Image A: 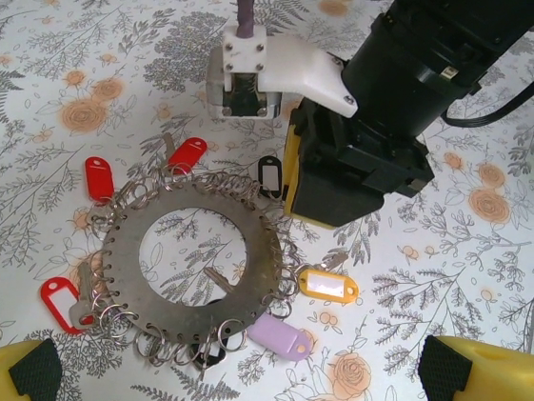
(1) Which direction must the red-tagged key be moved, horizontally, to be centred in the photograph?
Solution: right
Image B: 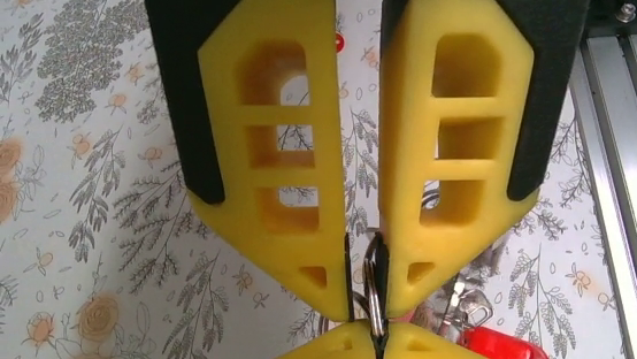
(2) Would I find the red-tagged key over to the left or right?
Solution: right
